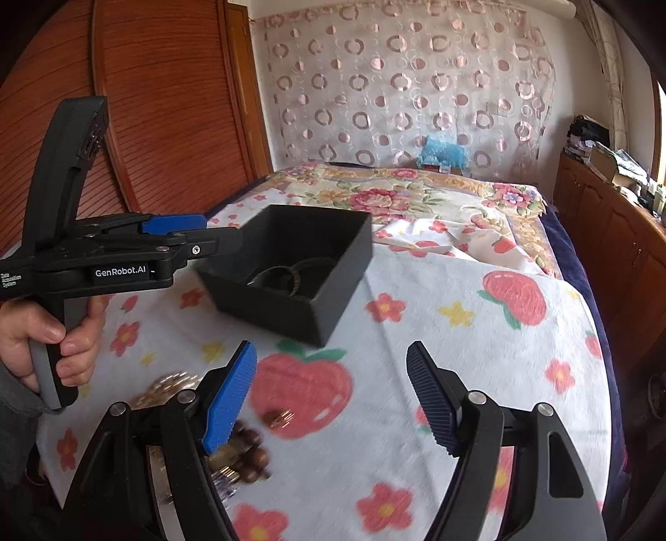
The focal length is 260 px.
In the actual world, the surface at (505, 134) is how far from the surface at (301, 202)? Approximately 157.5 cm.
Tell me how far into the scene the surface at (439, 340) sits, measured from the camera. 19.2 cm from the camera.
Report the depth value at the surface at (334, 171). It's about 130.4 cm away.
